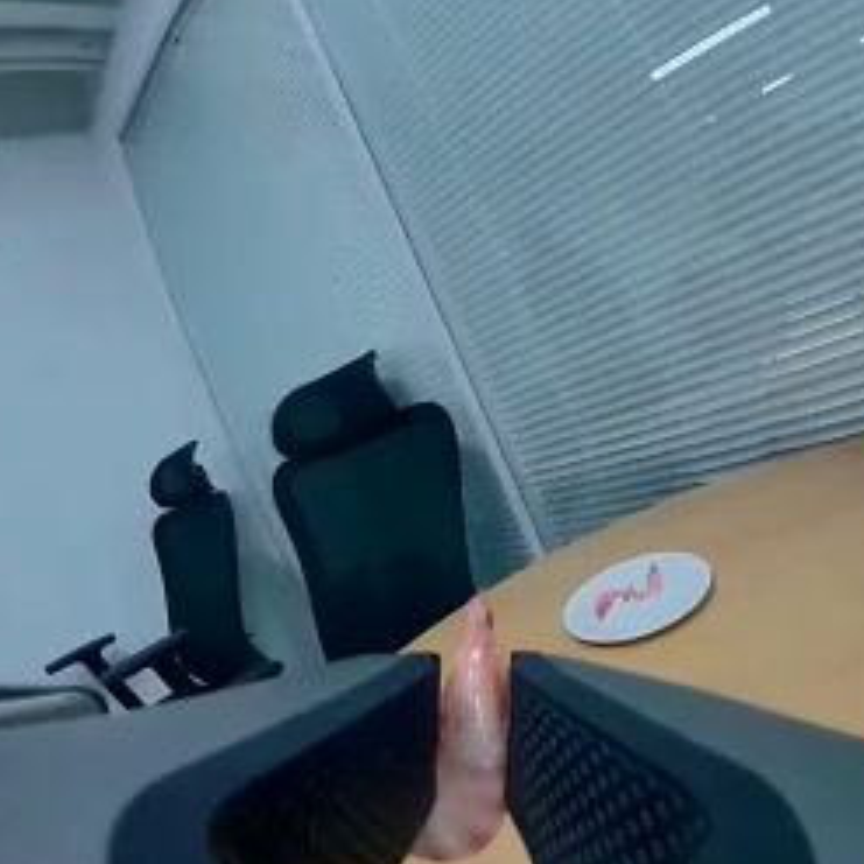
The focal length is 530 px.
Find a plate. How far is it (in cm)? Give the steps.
Position in the image: (634, 603)
Opposite edges: (563, 624), (713, 574)
Size in the image = √((713 - 563)² + (624 - 574)²) = 158 px
True size ≈ 15.4 cm
Depth = focal length · true size / size in the image = 530 · 15.4 / 158 = 51.7 cm
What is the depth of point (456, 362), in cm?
99.9
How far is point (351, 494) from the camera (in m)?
1.105
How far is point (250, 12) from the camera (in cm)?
108.5
